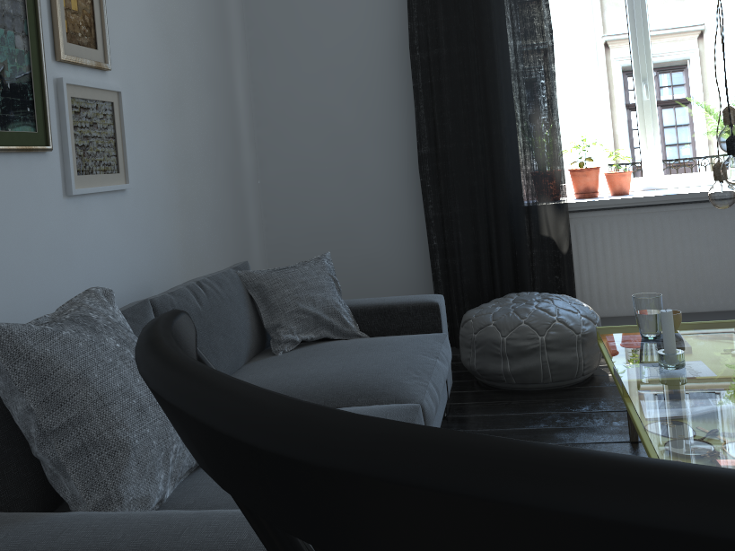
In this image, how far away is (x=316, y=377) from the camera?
270 cm

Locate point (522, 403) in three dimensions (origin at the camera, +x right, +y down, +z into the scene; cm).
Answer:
(66, 54, 351)

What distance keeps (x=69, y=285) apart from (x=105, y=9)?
107 centimetres

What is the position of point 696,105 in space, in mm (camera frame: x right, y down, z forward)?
(1977, -1015, 4670)

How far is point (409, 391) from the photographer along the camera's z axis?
251 centimetres

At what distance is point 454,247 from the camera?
173 inches

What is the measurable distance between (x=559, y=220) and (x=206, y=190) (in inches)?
73.9

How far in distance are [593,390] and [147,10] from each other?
101 inches

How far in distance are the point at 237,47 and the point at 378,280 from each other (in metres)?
1.59

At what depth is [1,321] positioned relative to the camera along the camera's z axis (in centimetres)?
235

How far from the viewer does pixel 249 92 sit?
4634 mm

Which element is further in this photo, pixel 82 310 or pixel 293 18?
pixel 293 18

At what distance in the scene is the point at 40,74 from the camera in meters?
2.52

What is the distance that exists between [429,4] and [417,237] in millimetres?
1328

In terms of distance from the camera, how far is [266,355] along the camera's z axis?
3.15 metres

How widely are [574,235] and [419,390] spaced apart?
2.25m

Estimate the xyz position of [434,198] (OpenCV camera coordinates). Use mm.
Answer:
(377, -429, 4420)

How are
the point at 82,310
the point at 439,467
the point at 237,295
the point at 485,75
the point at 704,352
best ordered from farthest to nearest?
1. the point at 704,352
2. the point at 485,75
3. the point at 237,295
4. the point at 82,310
5. the point at 439,467

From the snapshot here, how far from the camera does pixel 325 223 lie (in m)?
4.69

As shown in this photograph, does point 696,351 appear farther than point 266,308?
Yes

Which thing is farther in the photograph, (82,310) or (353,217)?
(353,217)

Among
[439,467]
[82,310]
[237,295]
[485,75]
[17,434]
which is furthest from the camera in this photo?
[485,75]

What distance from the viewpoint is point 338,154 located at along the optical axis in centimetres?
461
